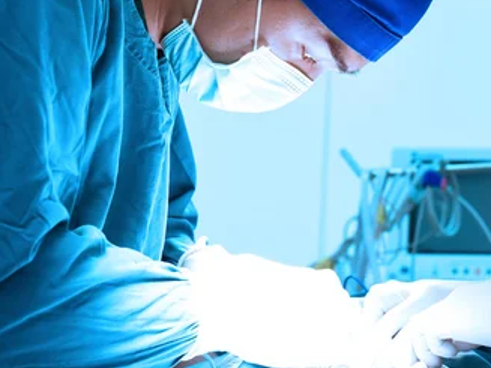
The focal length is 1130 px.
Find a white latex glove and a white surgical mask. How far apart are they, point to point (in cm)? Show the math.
White latex glove: pixel (487, 323), depth ≈ 103.5 cm
White surgical mask: pixel (234, 77), depth ≈ 106.0 cm
Difference in the image plane ≈ 32.6 cm
Depth difference = 106.0 − 103.5 = 2.5 cm
Distance = √(difference in the image plane² + depth difference²) = √(32.6² + 2.5²) = 32.7 cm
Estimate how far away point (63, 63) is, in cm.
84.0
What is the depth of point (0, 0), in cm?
82.1
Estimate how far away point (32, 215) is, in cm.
80.6
